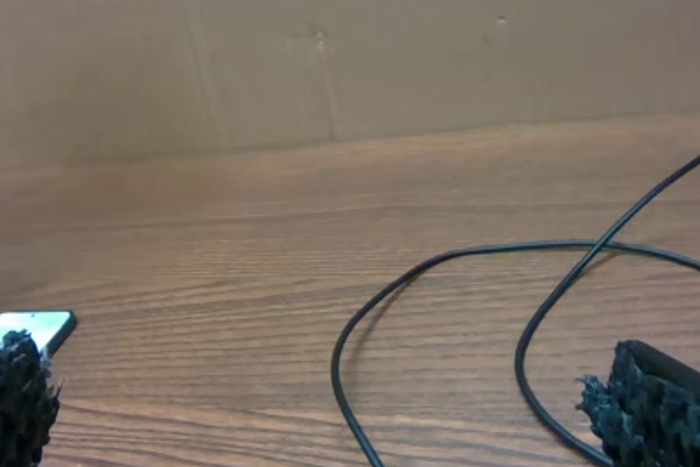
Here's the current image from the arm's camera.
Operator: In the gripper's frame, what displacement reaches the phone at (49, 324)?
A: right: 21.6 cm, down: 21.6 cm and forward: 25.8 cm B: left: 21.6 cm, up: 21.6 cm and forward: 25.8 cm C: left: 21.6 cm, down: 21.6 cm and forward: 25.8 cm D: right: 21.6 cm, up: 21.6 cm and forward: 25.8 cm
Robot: C
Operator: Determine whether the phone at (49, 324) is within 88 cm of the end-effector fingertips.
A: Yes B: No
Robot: A
